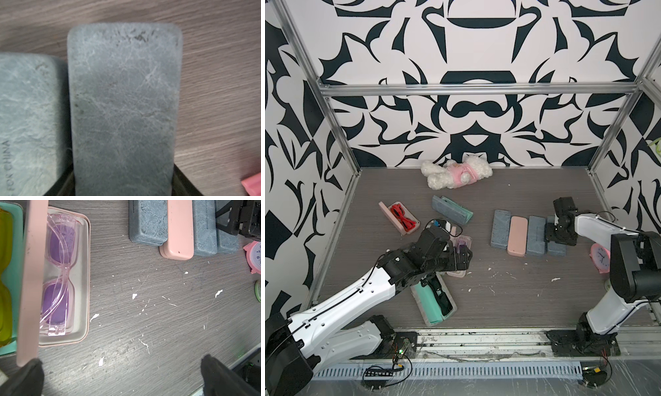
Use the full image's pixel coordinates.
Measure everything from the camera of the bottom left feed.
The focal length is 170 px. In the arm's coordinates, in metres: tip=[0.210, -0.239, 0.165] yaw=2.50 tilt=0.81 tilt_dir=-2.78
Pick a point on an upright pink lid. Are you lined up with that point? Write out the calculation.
Upright pink lid: pixel (33, 263)
Spot straight below the gripper: (66, 334)
Error right in the picture ~ -0.045 m
Error up in the picture ~ 0.066 m
Picture right, in the arm's axes = (cos(yaw), sin(yaw)) = (cos(2.50), sin(2.50)) = (-0.801, 0.598)
Picture up, in the arm's axes = (-sin(yaw), cos(yaw)) = (-0.598, -0.801)
Move = error right * picture right + error up * picture up = -0.045 * (-0.801, 0.598) + 0.066 * (-0.598, -0.801) = (-0.003, -0.080) m
New position = tip + move = (0.210, -0.239) + (-0.003, -0.080) = (0.207, -0.319) m
Length of the move = sqrt((-0.003)**2 + (-0.080)**2) = 0.080 m
Lined up (within 0.02 m)? 0.080 >= 0.02, so no
